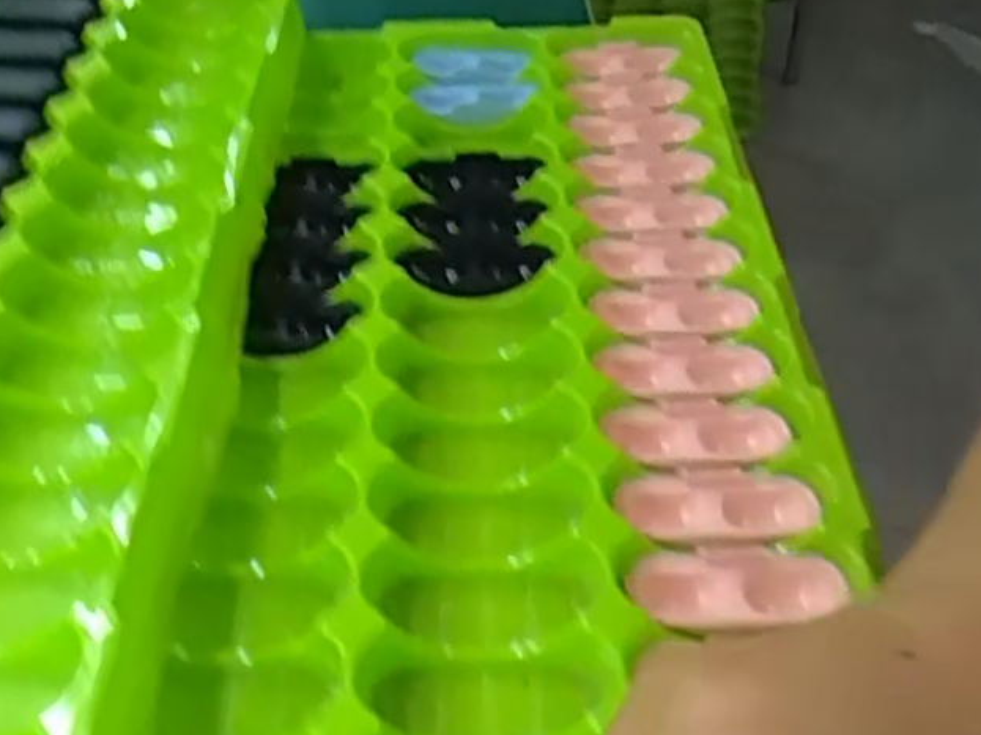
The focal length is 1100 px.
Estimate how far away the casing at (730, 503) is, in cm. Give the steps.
Edges: (618, 510), (819, 503)
Physical size ≈ 6.6 cm
Size in the image = √((819 - 618)² + (510 - 503)²) = 201 px
Depth = focal length × physical size / size in the image = 1100 × 6.6 / 201 = 36.1 cm
